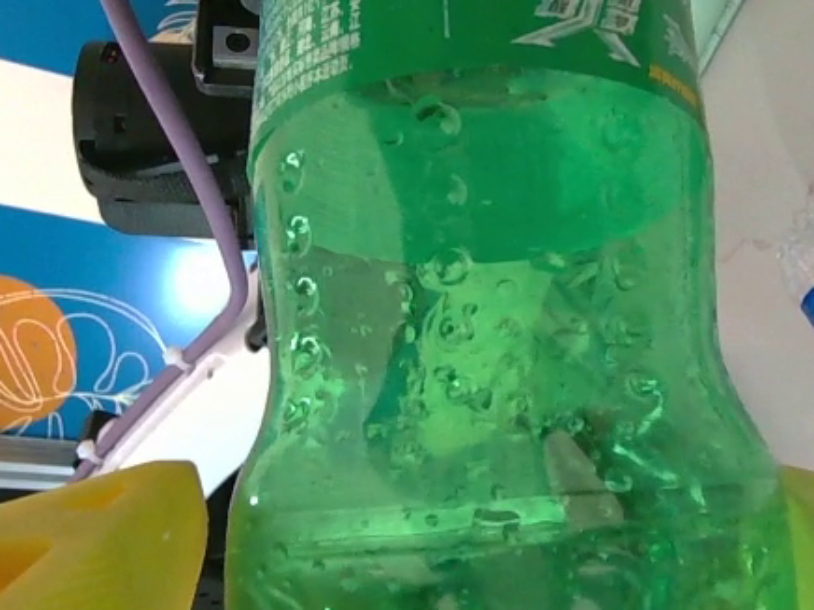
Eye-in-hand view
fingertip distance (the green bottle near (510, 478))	3 centimetres.
